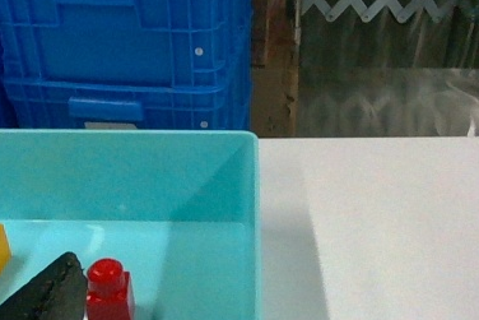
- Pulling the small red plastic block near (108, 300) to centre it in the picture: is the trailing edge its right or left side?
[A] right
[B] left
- [B]
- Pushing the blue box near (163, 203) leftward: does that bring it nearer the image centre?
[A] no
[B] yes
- [A]
